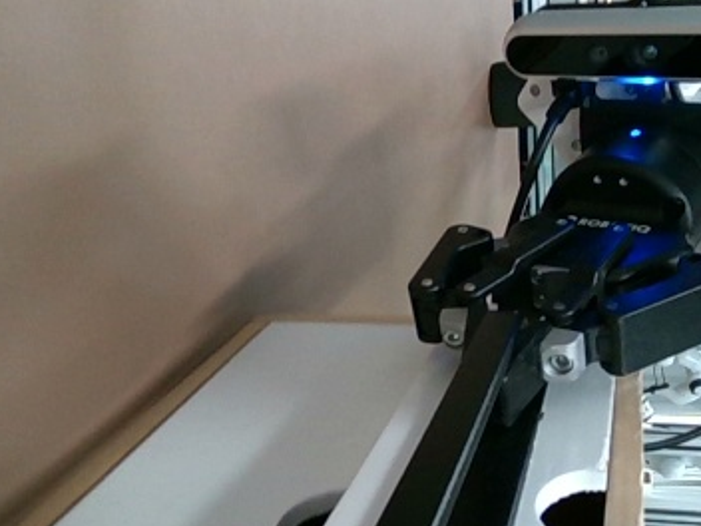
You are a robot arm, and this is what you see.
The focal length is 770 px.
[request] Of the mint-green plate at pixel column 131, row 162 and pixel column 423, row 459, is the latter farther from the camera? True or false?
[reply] I can't tell, because I don't see any mint-green plate.
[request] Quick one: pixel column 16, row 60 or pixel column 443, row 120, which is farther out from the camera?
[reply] From the camera's viewpoint, the farther of pixel column 443, row 120 and pixel column 16, row 60 is pixel column 443, row 120.
